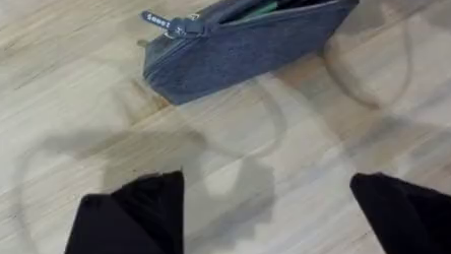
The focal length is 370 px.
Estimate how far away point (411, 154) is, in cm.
45.9
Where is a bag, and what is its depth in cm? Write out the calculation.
Location: (273, 22)
Edges: (145, 62), (356, 3)
Apparent size = sqrt((356 - 145)^2 + (62 - 3)^2) = 219 px
Physical size: about 21.8 cm
Depth = focal length * physical size / apparent size = 370 * 21.8 / 219 = 36.8 cm
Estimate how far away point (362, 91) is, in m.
0.451
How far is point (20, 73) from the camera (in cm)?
39.2
